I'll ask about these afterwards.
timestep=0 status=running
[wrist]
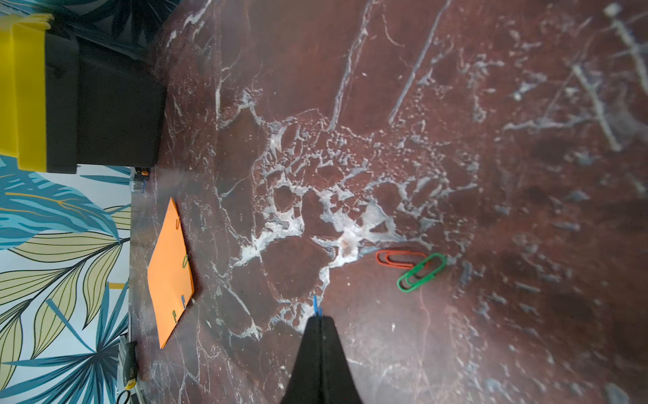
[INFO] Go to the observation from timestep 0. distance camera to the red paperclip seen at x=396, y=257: 122 millimetres
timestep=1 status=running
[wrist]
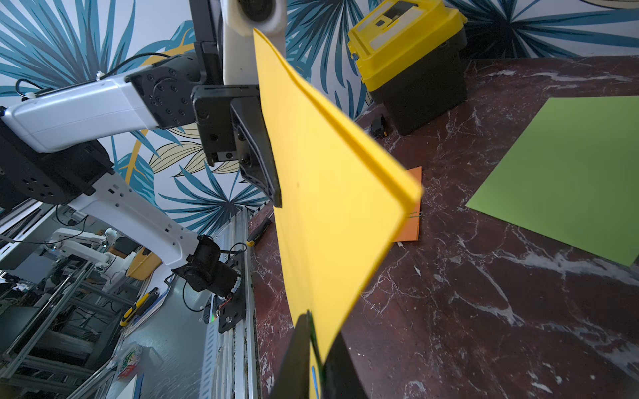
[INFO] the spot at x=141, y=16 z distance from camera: 526 millimetres
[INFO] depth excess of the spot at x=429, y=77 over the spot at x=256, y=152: 268 millimetres
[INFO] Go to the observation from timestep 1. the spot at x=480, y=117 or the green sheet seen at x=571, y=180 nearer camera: the green sheet seen at x=571, y=180
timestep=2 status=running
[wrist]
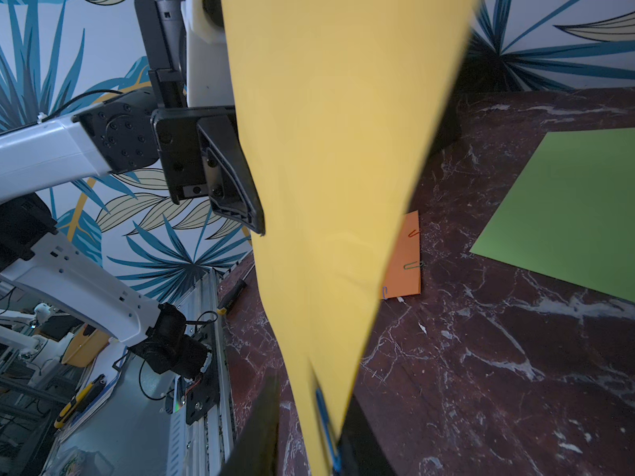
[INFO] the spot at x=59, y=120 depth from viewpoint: 234 millimetres
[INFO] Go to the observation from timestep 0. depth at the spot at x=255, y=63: 212 millimetres
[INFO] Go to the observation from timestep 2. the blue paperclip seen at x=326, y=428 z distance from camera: 77 millimetres
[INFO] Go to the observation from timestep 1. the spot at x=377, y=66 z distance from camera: 412 millimetres
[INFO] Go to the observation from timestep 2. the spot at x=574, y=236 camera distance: 307 millimetres
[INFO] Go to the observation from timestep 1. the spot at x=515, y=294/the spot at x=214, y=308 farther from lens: the spot at x=214, y=308
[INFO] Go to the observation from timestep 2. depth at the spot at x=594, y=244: 292 millimetres
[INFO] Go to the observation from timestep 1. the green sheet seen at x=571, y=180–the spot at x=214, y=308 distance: 677 millimetres
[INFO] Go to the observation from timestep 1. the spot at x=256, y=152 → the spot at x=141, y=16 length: 640 millimetres
